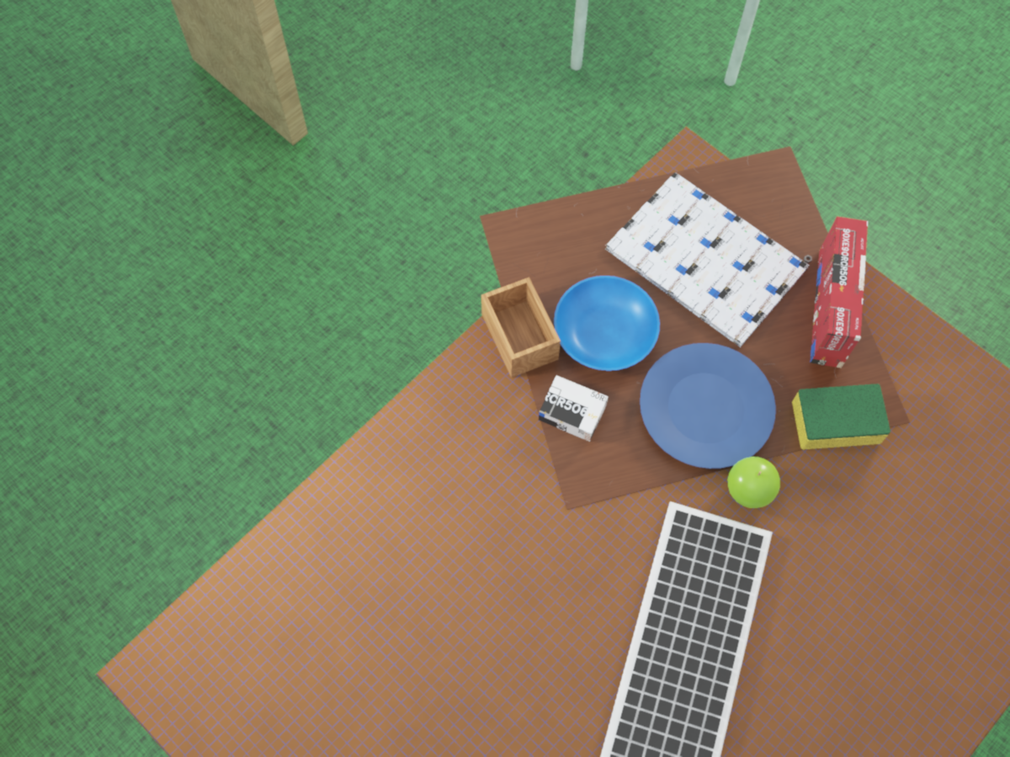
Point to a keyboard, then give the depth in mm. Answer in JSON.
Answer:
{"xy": [688, 638], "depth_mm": 1382}

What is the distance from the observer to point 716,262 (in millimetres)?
1589

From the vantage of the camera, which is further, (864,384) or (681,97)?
(681,97)

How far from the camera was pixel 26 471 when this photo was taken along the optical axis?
2.447 m

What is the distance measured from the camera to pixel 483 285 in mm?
2629

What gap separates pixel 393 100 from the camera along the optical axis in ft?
9.288

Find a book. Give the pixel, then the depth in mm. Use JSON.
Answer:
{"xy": [707, 258], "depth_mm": 1591}

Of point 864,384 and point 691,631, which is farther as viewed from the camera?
point 864,384

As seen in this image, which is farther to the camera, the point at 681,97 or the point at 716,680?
the point at 681,97

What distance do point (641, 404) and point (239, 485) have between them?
1.205 metres

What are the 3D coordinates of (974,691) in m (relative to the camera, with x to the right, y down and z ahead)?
(0.554, 0.370, 1.373)

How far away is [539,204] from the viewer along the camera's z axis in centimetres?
163.6

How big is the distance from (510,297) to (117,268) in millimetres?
1420

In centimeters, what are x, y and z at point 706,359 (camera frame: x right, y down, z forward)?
(26.5, -2.5, 153.0)

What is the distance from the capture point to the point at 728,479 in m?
1.445

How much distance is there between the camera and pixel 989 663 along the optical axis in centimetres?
138.6

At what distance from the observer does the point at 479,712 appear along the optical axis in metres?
1.361

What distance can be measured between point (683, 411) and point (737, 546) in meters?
0.190

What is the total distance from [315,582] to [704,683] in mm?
481
